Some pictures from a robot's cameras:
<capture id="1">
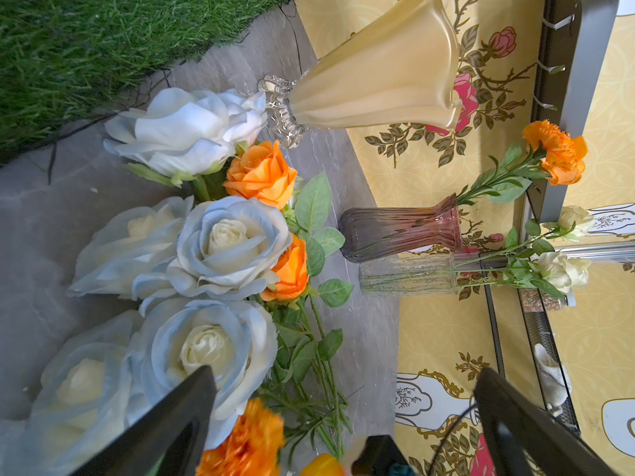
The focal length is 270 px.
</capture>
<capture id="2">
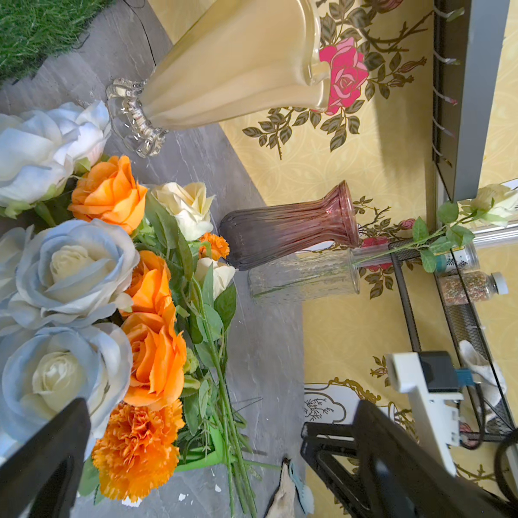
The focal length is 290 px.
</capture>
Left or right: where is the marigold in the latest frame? left
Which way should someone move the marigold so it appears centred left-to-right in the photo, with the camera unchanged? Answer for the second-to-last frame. left
